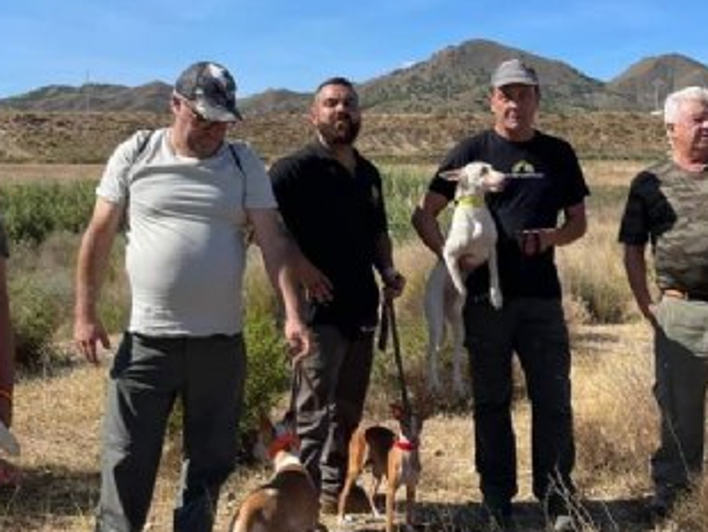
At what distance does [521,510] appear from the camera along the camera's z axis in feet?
18.6

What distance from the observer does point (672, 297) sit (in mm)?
5123

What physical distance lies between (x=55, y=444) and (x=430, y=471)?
8.80ft

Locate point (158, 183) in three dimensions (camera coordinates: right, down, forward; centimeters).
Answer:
(-80, -34, 419)

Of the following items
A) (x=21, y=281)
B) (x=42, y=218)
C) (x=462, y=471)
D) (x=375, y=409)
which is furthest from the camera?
(x=42, y=218)

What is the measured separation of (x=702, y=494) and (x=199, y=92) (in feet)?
9.70

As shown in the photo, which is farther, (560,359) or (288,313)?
(560,359)

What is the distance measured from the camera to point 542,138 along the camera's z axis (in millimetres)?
5173

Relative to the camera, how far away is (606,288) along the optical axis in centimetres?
1225

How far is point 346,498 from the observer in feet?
18.0

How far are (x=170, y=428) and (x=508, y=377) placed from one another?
2.48 m

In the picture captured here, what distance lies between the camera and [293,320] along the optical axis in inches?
167

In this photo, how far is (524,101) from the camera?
16.4 ft

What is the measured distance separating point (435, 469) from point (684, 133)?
274cm

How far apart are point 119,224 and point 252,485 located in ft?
8.17

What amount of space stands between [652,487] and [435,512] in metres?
1.30

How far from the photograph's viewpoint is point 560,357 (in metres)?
5.14

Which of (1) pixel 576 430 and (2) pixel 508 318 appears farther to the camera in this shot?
(1) pixel 576 430

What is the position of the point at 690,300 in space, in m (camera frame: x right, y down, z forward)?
(1.65, 0.17, 5.05)

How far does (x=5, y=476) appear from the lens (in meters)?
3.53

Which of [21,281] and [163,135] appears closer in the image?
[163,135]

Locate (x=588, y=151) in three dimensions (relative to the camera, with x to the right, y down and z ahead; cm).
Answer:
(1493, -731, 6548)

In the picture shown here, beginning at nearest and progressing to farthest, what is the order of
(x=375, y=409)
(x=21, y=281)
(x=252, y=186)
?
(x=252, y=186) < (x=375, y=409) < (x=21, y=281)
